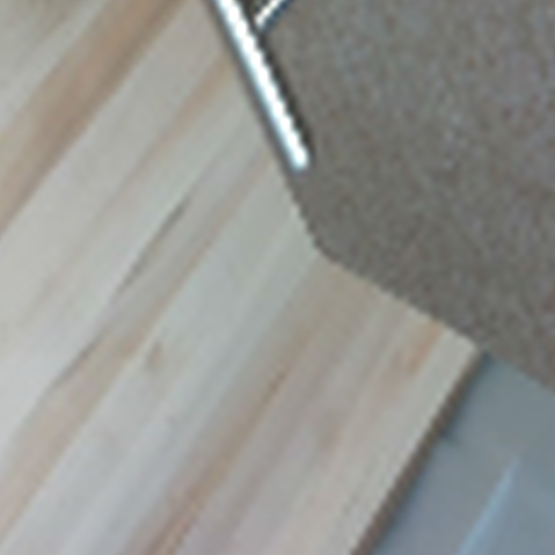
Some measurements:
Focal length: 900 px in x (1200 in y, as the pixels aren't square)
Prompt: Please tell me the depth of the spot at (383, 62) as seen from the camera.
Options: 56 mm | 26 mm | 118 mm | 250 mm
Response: 250 mm

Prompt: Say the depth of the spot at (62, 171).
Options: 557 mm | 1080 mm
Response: 557 mm

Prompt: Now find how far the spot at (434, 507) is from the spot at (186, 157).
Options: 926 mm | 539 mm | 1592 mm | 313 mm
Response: 313 mm

